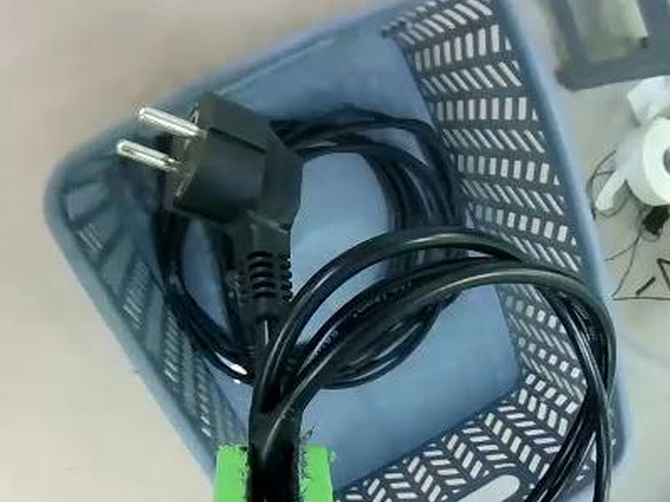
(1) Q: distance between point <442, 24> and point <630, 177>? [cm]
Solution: About 135 cm
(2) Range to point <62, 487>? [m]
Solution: About 0.37 m
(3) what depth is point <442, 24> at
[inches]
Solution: About 12 in
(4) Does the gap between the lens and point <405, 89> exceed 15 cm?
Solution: Yes
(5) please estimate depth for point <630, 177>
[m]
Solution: About 1.45 m
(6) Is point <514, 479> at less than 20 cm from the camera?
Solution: No
